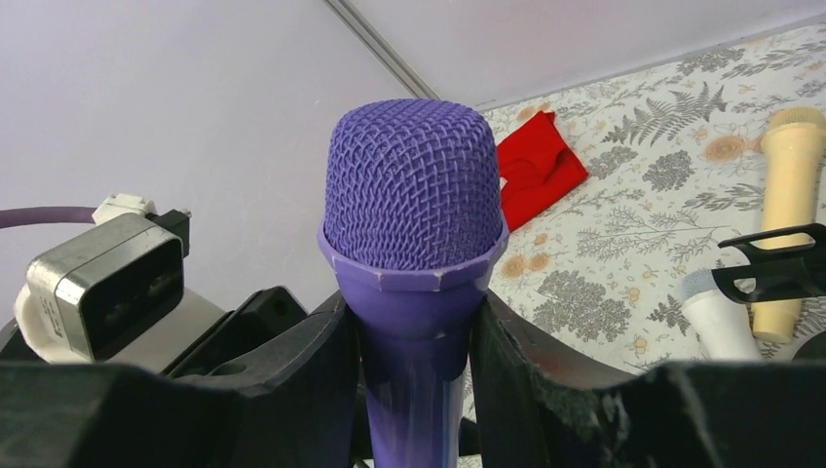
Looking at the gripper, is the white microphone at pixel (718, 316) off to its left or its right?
Right
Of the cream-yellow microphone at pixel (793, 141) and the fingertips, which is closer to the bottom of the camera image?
The fingertips
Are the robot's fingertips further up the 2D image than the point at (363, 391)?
Yes
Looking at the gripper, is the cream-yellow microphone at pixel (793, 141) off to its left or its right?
Right
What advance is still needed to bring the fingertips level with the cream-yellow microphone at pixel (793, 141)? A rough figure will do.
About 24 centimeters
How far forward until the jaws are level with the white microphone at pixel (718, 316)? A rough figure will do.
About 9 centimeters
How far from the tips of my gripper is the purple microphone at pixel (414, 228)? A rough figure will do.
About 6 centimeters
